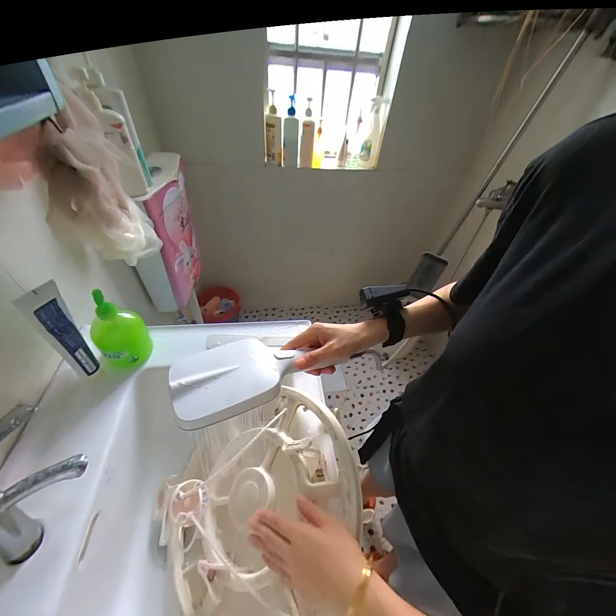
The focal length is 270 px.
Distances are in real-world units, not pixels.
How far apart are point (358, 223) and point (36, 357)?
1393 mm

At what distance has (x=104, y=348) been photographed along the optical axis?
47.6 cm

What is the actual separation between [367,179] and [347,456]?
1.21 m

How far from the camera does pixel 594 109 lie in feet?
2.60

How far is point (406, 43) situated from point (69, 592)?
1533 mm

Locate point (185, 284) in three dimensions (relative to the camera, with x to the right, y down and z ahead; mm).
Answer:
(-393, -77, 877)

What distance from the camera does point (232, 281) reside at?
1.53m

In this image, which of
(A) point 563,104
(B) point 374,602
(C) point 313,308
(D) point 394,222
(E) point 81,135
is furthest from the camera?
(C) point 313,308

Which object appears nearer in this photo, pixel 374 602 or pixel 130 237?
pixel 374 602

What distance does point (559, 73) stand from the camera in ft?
2.45

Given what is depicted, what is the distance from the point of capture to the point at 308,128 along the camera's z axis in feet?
3.38

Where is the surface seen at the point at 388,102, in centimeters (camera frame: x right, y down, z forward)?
(30.9, -78.4, 104.0)

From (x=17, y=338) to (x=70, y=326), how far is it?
66mm

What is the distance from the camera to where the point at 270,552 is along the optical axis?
32.5 centimetres

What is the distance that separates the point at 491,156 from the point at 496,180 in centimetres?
8.6

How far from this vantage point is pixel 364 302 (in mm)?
414

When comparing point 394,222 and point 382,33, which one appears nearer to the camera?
point 382,33

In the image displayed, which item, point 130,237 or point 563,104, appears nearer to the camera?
point 130,237

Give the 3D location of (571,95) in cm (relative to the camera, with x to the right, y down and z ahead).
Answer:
(75.4, -60.6, 77.8)

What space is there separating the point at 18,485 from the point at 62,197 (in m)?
0.36

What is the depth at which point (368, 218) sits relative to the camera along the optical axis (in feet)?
4.92

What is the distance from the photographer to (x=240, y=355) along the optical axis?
35.6 cm

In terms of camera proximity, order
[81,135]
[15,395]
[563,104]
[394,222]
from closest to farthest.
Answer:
[81,135] → [15,395] → [563,104] → [394,222]
